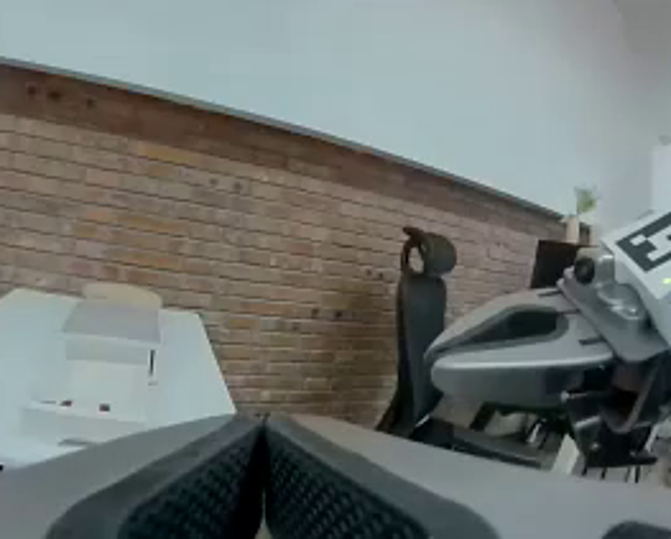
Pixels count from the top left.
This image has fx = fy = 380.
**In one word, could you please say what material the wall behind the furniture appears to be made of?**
Brick

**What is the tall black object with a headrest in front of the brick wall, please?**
An office chair

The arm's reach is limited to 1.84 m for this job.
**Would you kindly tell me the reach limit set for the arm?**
The arm's reach limit is 1.84 m.

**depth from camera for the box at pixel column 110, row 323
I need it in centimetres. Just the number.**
72

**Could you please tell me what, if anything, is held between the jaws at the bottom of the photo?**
The jaws at the bottom don't appear to be holding anything.

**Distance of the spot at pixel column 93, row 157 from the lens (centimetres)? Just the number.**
100

